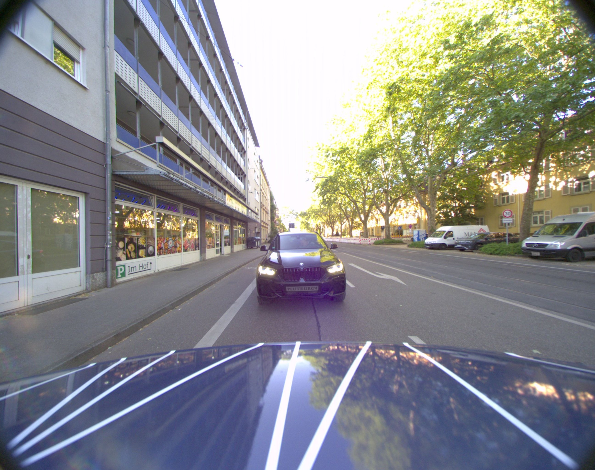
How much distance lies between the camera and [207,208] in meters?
11.9

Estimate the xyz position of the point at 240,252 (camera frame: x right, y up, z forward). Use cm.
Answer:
(-548, -145, 1984)

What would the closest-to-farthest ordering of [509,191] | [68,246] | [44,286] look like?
[44,286]
[68,246]
[509,191]

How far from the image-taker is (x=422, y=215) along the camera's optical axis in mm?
43219

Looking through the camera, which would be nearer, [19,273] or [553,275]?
[19,273]

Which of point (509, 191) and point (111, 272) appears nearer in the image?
point (111, 272)

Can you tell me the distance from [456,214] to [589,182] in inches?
498

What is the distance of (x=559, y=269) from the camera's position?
30.3 ft

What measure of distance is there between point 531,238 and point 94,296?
2045 centimetres

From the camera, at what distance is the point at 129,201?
7.60 metres

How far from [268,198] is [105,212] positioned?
45.7 m

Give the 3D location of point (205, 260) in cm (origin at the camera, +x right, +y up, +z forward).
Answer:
(-551, -139, 1232)

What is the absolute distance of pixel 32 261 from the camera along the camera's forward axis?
4182mm

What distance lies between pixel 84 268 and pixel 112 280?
0.96 metres

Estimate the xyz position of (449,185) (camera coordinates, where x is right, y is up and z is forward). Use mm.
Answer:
(22092, 7578, 30523)

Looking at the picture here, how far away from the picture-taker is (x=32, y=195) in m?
4.14

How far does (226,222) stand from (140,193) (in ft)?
36.4

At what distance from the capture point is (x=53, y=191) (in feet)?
14.5

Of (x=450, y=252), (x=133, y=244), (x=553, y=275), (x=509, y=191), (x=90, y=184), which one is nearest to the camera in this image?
(x=90, y=184)

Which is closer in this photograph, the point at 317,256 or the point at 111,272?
the point at 317,256

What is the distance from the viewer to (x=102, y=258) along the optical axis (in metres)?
5.52

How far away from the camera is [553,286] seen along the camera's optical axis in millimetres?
6107

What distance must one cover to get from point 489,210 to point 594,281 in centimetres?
2881
